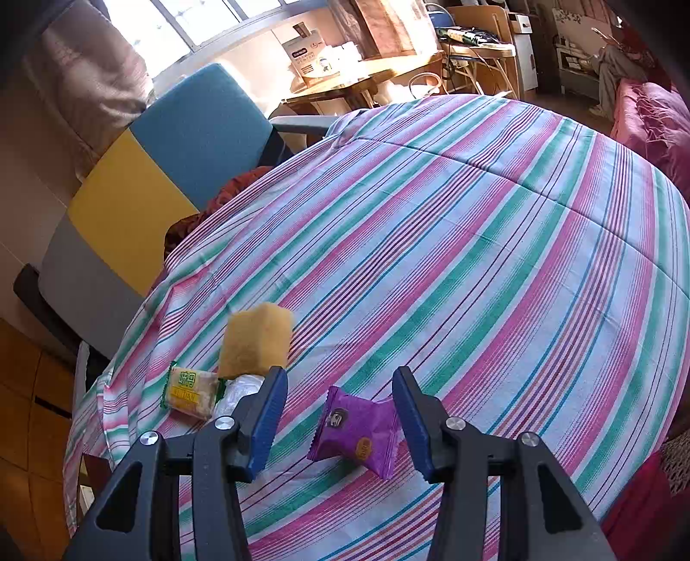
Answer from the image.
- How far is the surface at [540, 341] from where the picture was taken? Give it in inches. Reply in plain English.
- The depth of the surface at [540, 341] is 5.7 inches.
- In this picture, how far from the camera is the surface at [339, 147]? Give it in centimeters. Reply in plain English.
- In this image, the depth of the surface at [339, 147] is roughly 43.8 centimeters.
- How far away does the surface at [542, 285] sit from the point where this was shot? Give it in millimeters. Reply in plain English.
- From the lens, the surface at [542, 285] is about 163 millimeters away.
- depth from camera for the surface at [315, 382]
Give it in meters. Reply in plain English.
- From the viewpoint of this photo, the surface at [315, 382] is 0.209 meters away.
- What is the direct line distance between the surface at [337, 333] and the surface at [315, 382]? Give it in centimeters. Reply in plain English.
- Measured point to point, the surface at [337, 333] and the surface at [315, 382] are 4.6 centimeters apart.
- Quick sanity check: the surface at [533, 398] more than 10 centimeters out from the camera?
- Yes
